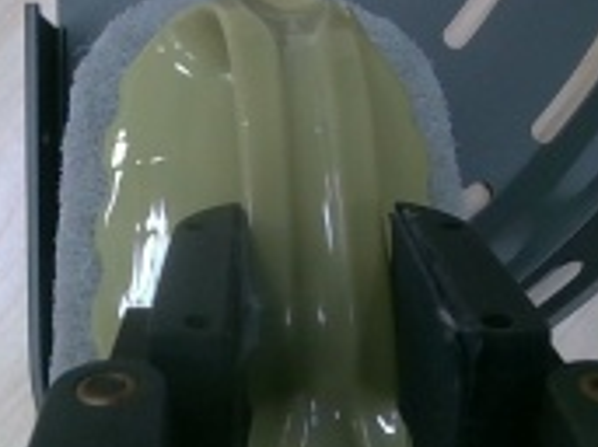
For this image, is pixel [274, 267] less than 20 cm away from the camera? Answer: Yes
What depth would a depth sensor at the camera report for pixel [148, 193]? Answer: 12.0 cm
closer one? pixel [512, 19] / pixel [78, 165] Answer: Pixel [78, 165]
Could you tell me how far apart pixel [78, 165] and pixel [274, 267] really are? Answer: 4.9 cm
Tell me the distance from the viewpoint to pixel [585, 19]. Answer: 24.2 cm
